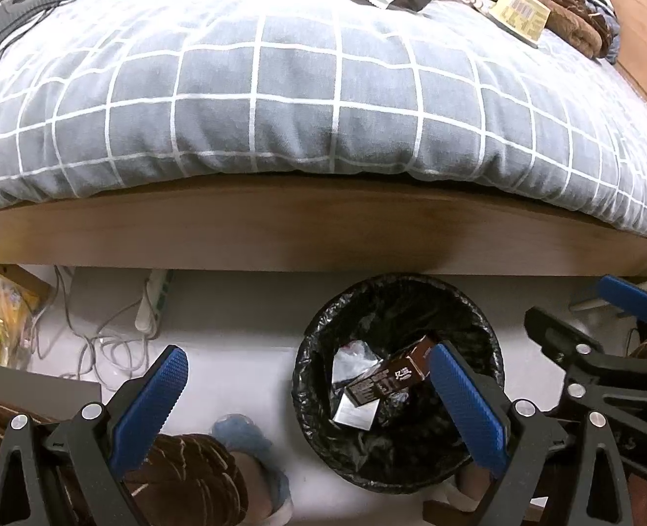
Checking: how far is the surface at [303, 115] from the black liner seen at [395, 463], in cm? 40.2
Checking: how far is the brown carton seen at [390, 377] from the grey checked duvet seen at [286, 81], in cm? 41.9
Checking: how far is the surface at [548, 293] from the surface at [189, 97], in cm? 93.7
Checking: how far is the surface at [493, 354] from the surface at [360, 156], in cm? 33.7
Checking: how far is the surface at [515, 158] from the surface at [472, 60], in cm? 7.8
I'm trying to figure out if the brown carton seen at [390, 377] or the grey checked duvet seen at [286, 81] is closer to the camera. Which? grey checked duvet
